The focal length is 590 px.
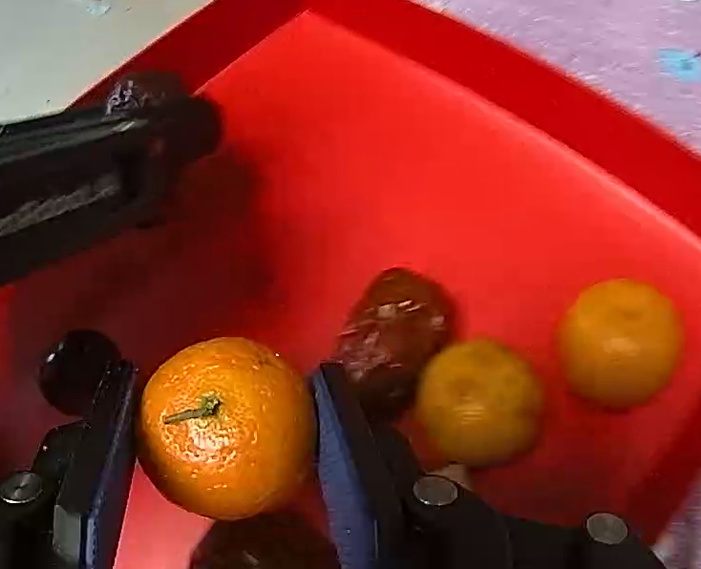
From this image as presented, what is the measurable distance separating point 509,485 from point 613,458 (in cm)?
3.2

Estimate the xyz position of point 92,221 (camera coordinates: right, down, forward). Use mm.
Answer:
(-42, -10, 89)

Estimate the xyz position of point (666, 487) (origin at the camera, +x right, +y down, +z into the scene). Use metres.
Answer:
(0.087, 0.055, 0.135)

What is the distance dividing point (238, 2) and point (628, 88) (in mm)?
173

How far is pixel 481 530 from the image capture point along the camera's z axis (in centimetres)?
7.4

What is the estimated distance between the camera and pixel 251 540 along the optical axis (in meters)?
0.13

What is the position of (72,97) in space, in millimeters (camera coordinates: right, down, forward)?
(-812, -552, 1530)

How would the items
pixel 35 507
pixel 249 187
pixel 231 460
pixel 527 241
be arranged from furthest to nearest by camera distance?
pixel 249 187 → pixel 527 241 → pixel 231 460 → pixel 35 507

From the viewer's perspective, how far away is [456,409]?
13.8cm

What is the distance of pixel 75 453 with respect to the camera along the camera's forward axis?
82mm

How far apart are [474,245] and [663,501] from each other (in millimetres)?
100

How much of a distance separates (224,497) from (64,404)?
87 millimetres

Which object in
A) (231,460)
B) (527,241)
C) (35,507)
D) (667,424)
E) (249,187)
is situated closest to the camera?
(35,507)

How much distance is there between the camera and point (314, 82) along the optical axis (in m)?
0.23

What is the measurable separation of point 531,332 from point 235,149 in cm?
12.8

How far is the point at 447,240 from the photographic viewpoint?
0.19m

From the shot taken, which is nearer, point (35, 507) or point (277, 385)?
point (35, 507)

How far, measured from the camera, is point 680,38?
23.2cm

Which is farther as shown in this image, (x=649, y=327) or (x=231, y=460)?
(x=649, y=327)

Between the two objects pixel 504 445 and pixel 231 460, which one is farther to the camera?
pixel 504 445

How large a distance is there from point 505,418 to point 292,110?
14.7 cm

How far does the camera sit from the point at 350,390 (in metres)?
0.11

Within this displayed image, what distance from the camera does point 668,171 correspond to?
0.17m
